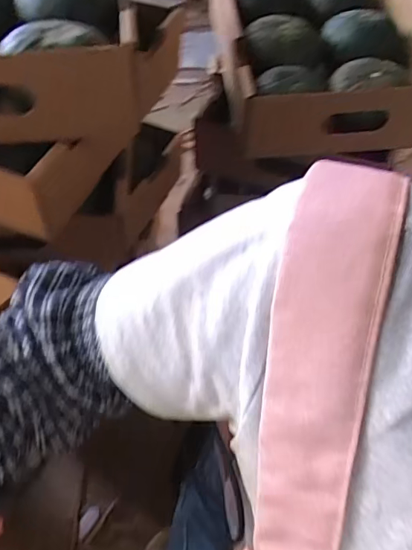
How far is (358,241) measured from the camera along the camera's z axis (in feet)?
0.591

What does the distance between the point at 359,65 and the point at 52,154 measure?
388 mm

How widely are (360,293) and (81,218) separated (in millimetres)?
377

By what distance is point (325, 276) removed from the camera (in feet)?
0.597

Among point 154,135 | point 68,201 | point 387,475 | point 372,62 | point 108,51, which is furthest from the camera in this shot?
point 154,135

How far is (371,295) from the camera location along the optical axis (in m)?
0.178

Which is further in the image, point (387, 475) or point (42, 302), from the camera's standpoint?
point (42, 302)

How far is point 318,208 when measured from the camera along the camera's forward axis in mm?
191

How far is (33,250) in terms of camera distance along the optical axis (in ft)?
1.810

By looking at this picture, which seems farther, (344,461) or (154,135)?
(154,135)

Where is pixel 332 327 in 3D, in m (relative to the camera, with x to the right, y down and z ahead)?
(0.049, 0.020, 0.183)

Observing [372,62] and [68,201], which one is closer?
[68,201]

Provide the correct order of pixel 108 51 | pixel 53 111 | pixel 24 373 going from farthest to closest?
1. pixel 53 111
2. pixel 108 51
3. pixel 24 373

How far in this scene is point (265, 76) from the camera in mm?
566

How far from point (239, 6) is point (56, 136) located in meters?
0.356

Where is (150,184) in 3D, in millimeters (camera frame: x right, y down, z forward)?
(-82, -133, 695)

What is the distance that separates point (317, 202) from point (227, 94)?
547 millimetres

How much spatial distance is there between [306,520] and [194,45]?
1.600m

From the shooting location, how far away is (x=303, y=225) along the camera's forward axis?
189 millimetres

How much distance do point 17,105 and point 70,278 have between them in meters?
0.192

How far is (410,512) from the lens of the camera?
19.5 cm

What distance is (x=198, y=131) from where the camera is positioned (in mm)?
631

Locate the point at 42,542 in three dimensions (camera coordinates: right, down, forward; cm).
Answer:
(-24.4, 40.1, 69.3)
